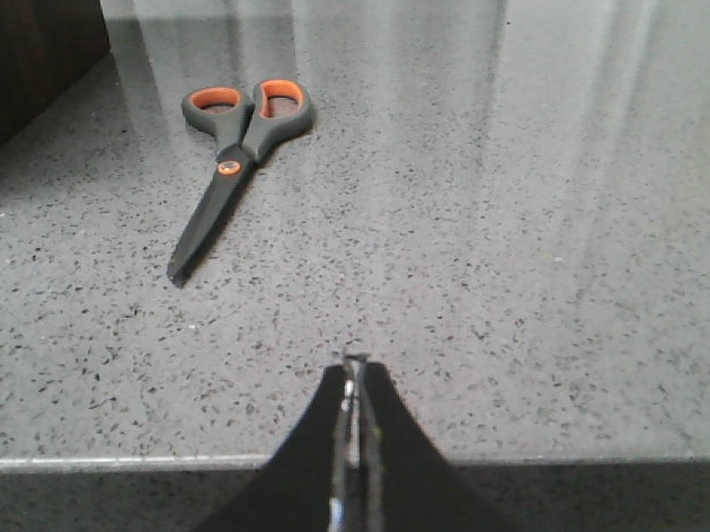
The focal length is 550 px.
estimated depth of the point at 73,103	354 mm
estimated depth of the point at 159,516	160 mm
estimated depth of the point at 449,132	328 mm
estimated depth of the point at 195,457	157 mm
